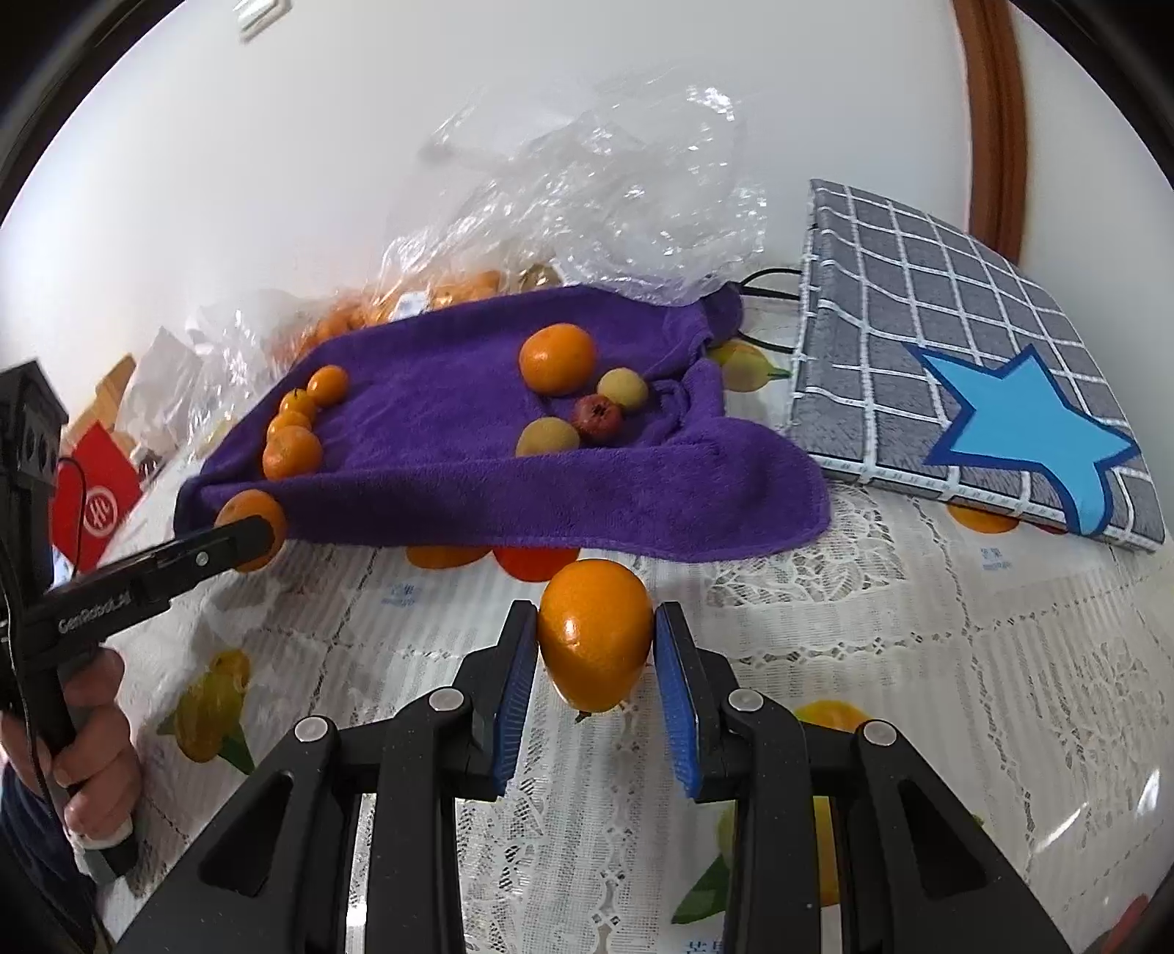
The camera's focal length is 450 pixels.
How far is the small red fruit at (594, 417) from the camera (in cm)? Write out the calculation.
Real size ≈ 2.3 cm
Opposite edges: (574, 405), (617, 432)
Size in the image = sqrt((617 - 574)^2 + (432 - 405)^2) = 51 px
Depth = focal length * real size / size in the image = 450 * 2.3 / 51 = 20.3 cm
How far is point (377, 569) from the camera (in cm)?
18.6
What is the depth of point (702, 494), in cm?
14.9
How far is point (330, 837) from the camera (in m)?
0.045
